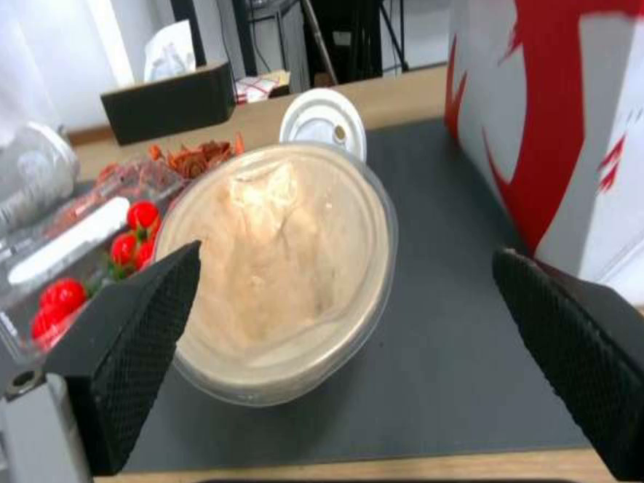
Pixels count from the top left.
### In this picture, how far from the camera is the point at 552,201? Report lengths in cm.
23.2 centimeters

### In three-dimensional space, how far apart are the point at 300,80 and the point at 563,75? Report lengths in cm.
232.4 centimeters

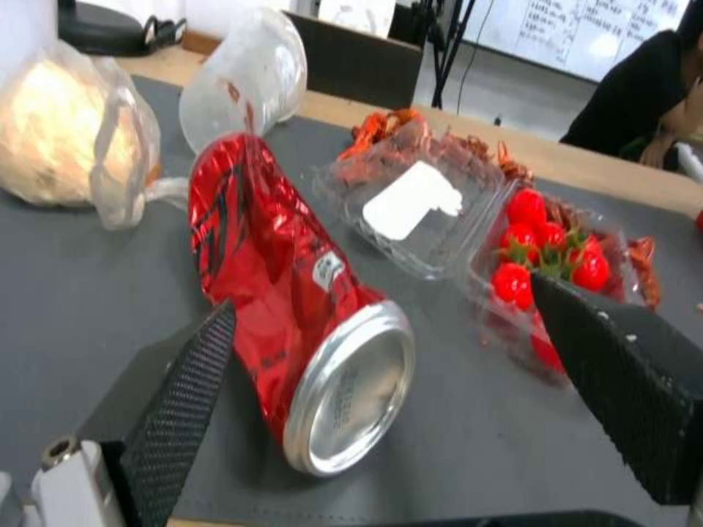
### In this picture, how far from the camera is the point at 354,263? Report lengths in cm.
23.9 centimeters

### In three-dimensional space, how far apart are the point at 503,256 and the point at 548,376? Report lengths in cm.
7.4 centimeters

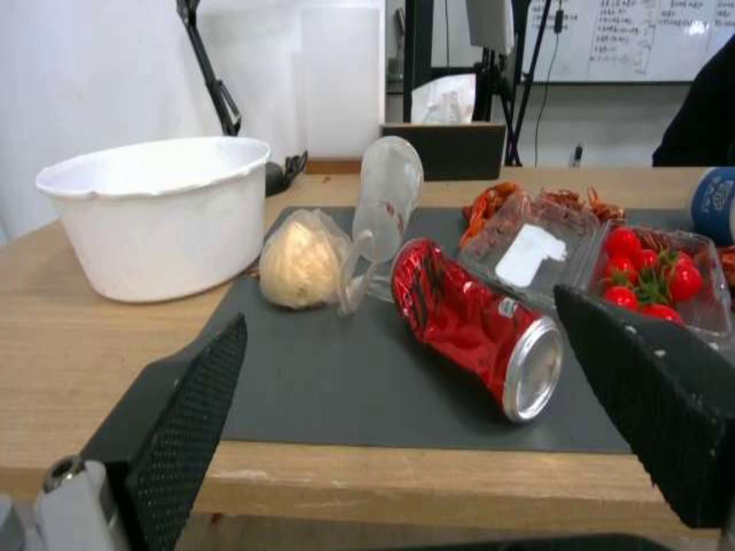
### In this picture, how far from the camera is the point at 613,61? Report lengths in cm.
236.3 centimeters

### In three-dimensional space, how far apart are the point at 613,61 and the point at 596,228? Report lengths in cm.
254.3 centimeters

